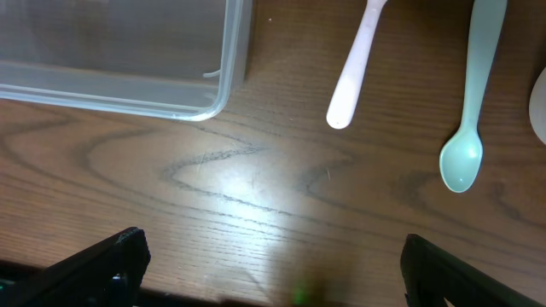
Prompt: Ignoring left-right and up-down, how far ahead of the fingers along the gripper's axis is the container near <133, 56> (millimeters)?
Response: 191 millimeters.

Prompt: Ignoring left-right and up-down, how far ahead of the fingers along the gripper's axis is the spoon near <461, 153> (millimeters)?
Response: 141 millimeters.

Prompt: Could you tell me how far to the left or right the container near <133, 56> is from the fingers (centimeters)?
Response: Left 13 centimeters.

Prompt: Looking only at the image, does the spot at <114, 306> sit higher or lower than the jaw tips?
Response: The spot at <114, 306> is lower in the image.

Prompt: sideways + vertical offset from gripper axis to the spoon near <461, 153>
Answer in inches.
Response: Right 6 inches / down 1 inch.

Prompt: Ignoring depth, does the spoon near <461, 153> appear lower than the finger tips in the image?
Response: No.

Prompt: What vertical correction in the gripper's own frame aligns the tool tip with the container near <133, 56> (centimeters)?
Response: Up 5 centimeters.

